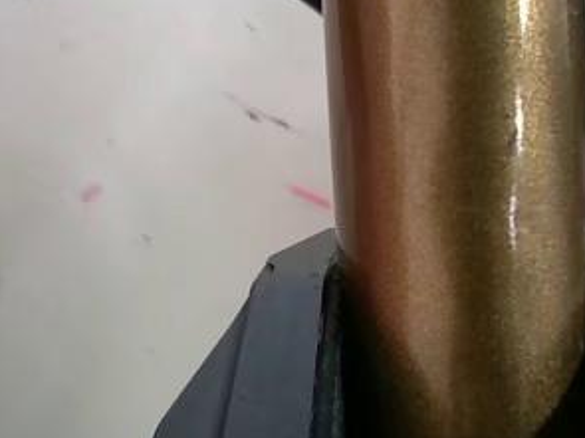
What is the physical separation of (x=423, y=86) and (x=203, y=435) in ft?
0.113

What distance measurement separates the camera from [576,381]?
68mm

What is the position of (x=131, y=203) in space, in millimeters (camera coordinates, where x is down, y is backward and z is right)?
(-4, -202, -40)

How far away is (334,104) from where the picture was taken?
0.255ft

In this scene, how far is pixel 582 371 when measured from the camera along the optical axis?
6.9 centimetres

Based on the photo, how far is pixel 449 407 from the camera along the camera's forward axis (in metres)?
0.068

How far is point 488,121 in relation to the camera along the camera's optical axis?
0.067 metres

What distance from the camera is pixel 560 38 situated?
2.72 inches

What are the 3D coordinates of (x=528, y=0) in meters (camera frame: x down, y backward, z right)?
(-0.020, -0.067, 0.021)

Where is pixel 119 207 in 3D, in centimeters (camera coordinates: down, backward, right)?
(-0.3, -20.1, -4.2)

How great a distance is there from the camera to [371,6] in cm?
7.1

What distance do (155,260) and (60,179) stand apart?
0.107ft

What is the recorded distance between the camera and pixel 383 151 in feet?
0.233

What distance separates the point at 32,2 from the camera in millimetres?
234

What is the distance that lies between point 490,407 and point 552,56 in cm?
3.2
